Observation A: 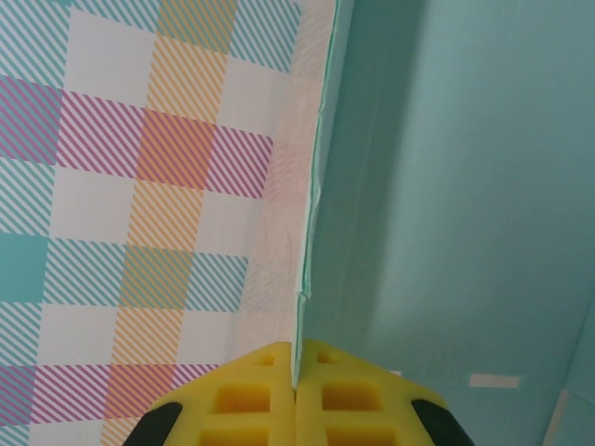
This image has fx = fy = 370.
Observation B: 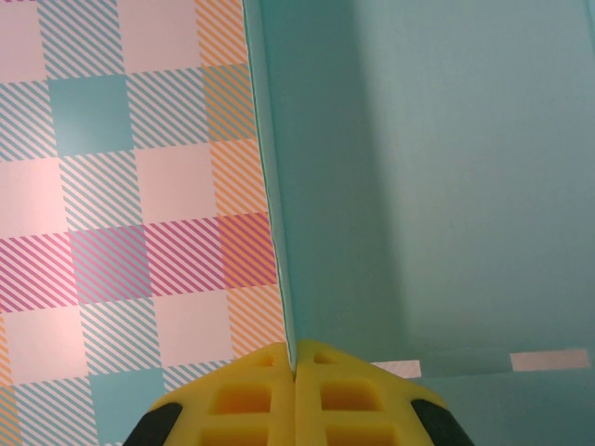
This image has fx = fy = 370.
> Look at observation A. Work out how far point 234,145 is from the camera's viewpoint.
Approximately 48.9 cm
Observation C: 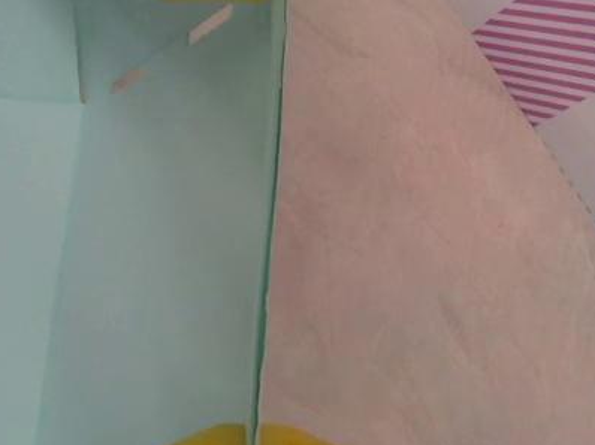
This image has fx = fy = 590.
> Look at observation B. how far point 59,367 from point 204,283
Approximately 20.1 cm
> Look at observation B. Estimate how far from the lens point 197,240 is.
Approximately 43.3 cm
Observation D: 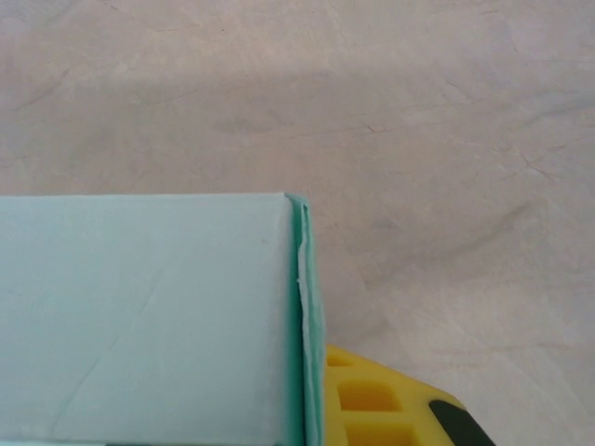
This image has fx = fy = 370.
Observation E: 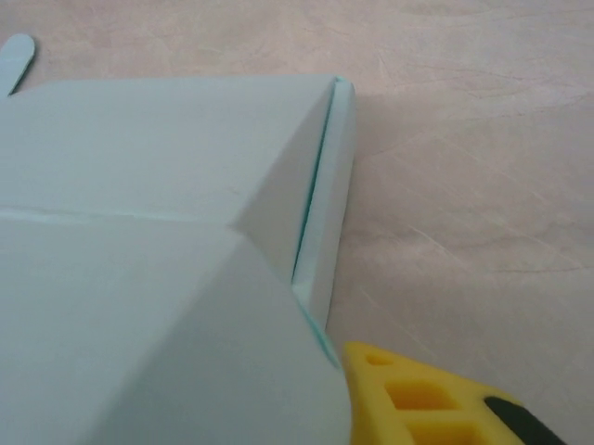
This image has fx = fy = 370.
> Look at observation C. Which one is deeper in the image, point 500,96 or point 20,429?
Point 500,96
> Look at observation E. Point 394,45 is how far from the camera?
Approximately 20.3 cm
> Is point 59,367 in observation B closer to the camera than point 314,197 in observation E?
No
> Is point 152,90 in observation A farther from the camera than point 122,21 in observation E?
Yes
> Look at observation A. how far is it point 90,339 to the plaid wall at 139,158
Approximately 25.3 cm
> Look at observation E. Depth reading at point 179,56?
Approximately 23.9 cm
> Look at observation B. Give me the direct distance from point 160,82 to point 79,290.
Approximately 26.3 cm
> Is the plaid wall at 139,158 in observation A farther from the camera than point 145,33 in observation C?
Yes
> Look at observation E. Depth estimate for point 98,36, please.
Approximately 27.3 cm
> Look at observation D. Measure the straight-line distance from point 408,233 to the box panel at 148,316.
Approximately 17.0 cm
